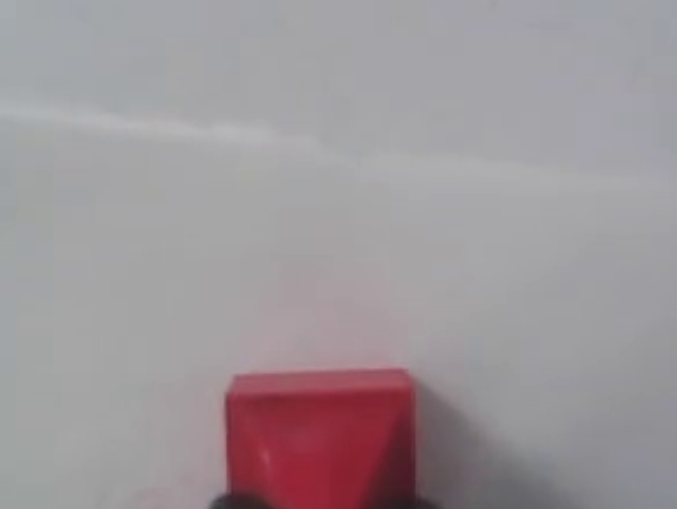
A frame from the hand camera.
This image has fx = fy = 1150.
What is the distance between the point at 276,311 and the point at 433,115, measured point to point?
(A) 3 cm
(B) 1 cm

A

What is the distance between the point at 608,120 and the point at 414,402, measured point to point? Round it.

4 cm

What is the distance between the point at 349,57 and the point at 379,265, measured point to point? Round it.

2 cm

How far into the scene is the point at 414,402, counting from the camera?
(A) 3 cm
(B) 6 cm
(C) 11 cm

C

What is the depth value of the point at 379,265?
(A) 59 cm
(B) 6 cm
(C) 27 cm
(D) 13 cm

D

